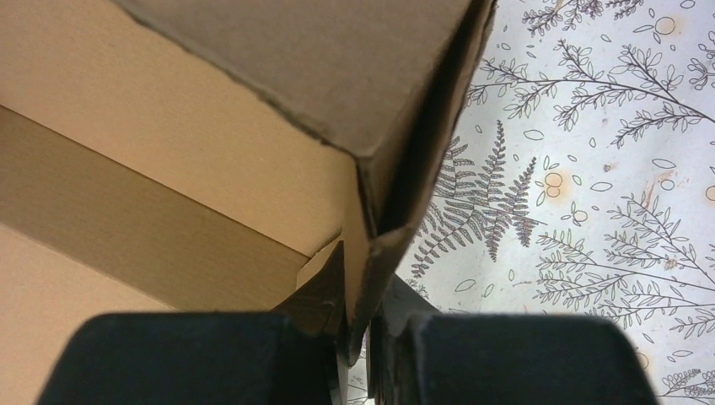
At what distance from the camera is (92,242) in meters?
0.203

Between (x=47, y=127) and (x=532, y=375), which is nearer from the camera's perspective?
(x=532, y=375)

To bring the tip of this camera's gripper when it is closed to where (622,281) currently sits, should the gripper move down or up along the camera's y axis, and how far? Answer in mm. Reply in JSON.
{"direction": "down", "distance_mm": 22}

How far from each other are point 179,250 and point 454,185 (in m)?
0.162

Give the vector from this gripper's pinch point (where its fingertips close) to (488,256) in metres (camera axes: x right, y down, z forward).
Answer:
(0.074, 0.010, 0.058)

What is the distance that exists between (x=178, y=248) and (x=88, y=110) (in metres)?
0.091

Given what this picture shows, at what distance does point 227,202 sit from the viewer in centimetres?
21.1

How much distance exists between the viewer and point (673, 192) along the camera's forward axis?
19.0 cm

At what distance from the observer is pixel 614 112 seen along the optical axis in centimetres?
19.2

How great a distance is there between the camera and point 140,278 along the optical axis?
0.201m

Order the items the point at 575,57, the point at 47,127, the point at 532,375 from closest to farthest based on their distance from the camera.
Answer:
1. the point at 532,375
2. the point at 575,57
3. the point at 47,127

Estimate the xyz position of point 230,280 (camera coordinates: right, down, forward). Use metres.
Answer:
(-0.075, 0.042, 0.209)

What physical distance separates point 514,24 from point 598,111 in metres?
0.065

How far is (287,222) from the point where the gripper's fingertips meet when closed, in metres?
0.068

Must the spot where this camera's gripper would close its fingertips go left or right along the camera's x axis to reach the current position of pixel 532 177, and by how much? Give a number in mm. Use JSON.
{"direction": "right", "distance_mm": 96}

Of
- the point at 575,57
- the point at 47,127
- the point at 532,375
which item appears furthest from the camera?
the point at 47,127

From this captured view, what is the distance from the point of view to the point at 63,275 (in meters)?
0.201

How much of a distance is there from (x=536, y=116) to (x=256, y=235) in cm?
17.3

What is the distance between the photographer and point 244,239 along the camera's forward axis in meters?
0.216

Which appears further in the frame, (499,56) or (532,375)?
(499,56)

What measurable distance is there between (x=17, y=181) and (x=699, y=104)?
373 millimetres

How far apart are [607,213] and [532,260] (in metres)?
0.047

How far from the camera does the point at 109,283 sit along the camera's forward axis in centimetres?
20.0

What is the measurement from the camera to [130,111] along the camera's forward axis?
194 mm

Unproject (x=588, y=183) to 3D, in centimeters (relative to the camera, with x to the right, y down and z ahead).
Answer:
(12.4, -1.3, 19.6)

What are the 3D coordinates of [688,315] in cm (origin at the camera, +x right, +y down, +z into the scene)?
(17.5, 5.8, 19.3)
